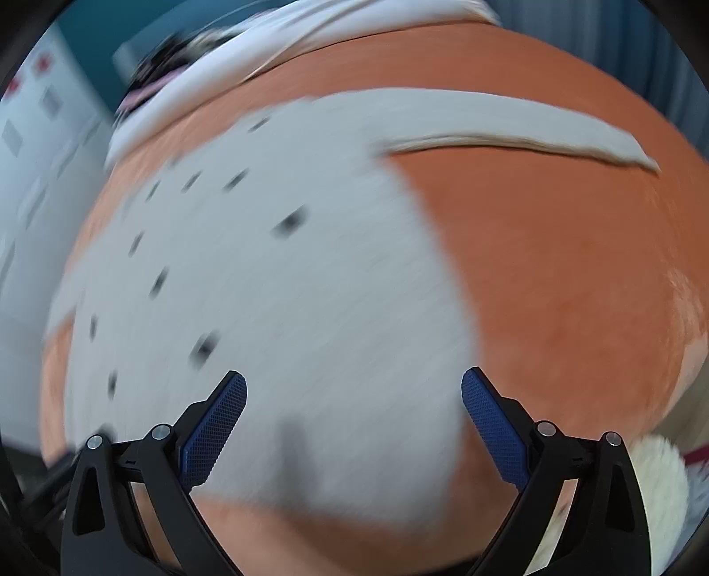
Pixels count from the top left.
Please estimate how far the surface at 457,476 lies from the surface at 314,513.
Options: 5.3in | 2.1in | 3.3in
3.3in

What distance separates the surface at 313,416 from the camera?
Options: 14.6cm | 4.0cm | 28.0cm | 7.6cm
14.6cm

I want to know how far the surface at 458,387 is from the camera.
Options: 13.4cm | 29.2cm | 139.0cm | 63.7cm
13.4cm

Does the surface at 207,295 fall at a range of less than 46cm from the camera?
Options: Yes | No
Yes

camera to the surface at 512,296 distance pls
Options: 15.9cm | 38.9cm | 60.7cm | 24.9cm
15.9cm

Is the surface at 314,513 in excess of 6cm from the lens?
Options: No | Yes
Yes

